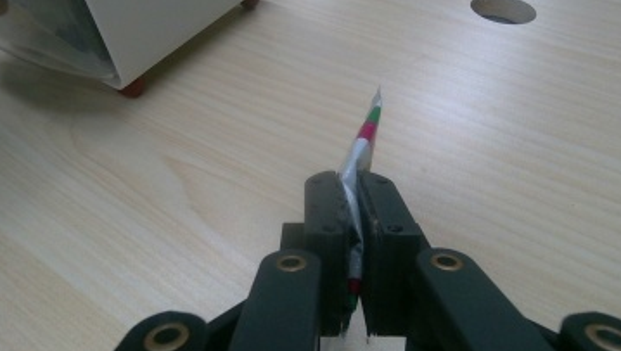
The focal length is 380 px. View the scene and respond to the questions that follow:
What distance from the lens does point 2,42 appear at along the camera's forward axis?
0.200 meters

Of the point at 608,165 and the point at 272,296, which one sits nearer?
the point at 272,296

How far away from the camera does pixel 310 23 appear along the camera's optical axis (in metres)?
0.277

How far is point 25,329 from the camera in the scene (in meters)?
0.137

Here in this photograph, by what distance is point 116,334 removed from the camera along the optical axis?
13.6 cm

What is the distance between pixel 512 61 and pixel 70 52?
26.1 cm

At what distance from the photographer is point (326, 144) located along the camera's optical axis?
19.7 centimetres

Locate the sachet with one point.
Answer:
(367, 128)

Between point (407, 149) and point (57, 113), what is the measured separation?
0.643 feet

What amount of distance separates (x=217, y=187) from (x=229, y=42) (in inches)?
4.99

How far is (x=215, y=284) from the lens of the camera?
0.148 metres

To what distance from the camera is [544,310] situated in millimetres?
142

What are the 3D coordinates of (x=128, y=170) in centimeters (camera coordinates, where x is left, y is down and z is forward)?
(9.0, -0.3, 18.6)

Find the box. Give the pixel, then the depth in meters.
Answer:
(160, 12), 0.200 meters

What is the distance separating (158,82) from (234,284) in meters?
0.145

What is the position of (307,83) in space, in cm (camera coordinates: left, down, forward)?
(0.2, -5.6, 23.0)

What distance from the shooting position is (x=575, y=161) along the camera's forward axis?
0.190 meters

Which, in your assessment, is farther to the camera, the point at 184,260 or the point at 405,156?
the point at 405,156

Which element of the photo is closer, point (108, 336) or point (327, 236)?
point (327, 236)
